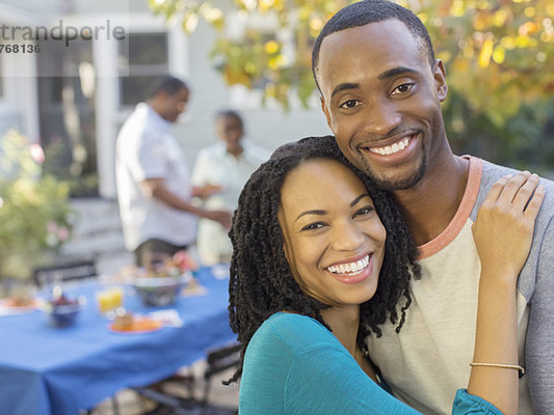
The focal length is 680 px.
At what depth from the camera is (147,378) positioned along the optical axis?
3.54m

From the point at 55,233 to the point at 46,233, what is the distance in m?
0.11

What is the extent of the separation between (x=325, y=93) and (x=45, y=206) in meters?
6.63

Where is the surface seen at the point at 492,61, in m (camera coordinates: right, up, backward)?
(1.18, 0.80, -3.70)

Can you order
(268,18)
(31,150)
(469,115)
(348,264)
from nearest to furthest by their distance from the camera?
(348,264)
(31,150)
(268,18)
(469,115)

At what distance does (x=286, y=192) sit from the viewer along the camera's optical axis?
171 centimetres

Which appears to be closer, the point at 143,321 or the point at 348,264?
the point at 348,264

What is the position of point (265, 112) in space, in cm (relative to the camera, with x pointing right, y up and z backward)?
(-17, 142, -1010)

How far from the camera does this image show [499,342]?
1.50 metres

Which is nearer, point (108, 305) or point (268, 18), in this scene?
point (108, 305)

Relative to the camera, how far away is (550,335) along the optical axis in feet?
4.87

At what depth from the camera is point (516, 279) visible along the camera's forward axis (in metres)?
1.53

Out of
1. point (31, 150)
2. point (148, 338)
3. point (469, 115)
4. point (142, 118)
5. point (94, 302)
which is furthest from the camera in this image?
point (469, 115)

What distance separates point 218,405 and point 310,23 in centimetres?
279

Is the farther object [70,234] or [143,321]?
[70,234]

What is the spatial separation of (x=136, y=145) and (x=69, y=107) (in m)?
6.39

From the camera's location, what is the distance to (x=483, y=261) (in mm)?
1586

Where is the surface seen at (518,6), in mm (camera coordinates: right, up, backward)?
(1348, 1124, -3782)

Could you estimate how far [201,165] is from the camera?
6425mm

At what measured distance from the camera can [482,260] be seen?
1589 mm

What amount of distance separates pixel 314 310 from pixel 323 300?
53 mm

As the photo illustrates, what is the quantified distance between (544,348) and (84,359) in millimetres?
2334

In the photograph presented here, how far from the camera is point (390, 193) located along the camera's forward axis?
69.6 inches
